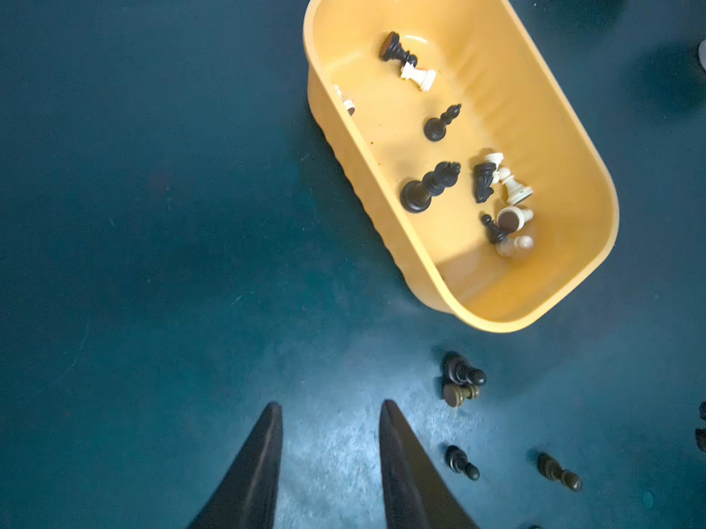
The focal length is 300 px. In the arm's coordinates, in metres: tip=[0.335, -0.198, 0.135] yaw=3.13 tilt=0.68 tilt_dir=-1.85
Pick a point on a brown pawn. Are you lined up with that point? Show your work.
Brown pawn: at (550, 467)
Spot straight below the gripper: (294, 365)
Gap right in the image ≈ 0.202 m
Gap up in the image ≈ -0.078 m
Image right, in the arm's axes = (cos(yaw), sin(yaw)) = (cos(3.13), sin(3.13)) = (-1.000, 0.012)
Image up, in the arm's axes = (-sin(yaw), cos(yaw)) = (-0.012, -1.000)
Move = gap right * image right + gap up * image up = 0.202 * (-1.000, 0.012) + (-0.078) * (-0.012, -1.000) = (-0.201, 0.080) m
Target = tip + move = (0.335, -0.198) + (-0.201, 0.080) = (0.134, -0.118) m
Distance to move = sqrt((-0.201)^2 + 0.080^2) = 0.216 m
Lined up (within 0.02 m)? 0.216 >= 0.02, so no
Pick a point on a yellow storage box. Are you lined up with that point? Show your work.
Yellow storage box: at (467, 39)
Spot straight below the gripper: (294, 365)
Gap right in the image ≈ 0.135 m
Gap up in the image ≈ 0.246 m
Image right, in the arm's axes = (cos(yaw), sin(yaw)) = (cos(3.13), sin(3.13)) = (-1.000, 0.012)
Image up, in the arm's axes = (-sin(yaw), cos(yaw)) = (-0.012, -1.000)
Move = gap right * image right + gap up * image up = 0.135 * (-1.000, 0.012) + 0.246 * (-0.012, -1.000) = (-0.138, -0.244) m
Target = tip + move = (0.335, -0.198) + (-0.138, -0.244) = (0.197, -0.442) m
Distance to move = sqrt((-0.138)^2 + (-0.244)^2) = 0.280 m
Lined up (within 0.02 m)? 0.280 >= 0.02, so no
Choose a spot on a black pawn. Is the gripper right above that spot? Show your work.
Black pawn: at (435, 127)
Spot straight below the gripper: (294, 365)
Gap right in the image ≈ 0.113 m
Gap up in the image ≈ 0.179 m
Image right, in the arm's axes = (cos(yaw), sin(yaw)) = (cos(3.13), sin(3.13)) = (-1.000, 0.012)
Image up, in the arm's axes = (-sin(yaw), cos(yaw)) = (-0.012, -1.000)
Move = gap right * image right + gap up * image up = 0.113 * (-1.000, 0.012) + 0.179 * (-0.012, -1.000) = (-0.115, -0.178) m
Target = tip + move = (0.335, -0.198) + (-0.115, -0.178) = (0.220, -0.376) m
Distance to move = sqrt((-0.115)^2 + (-0.178)^2) = 0.212 m
Lined up (within 0.02 m)? 0.212 >= 0.02, so no
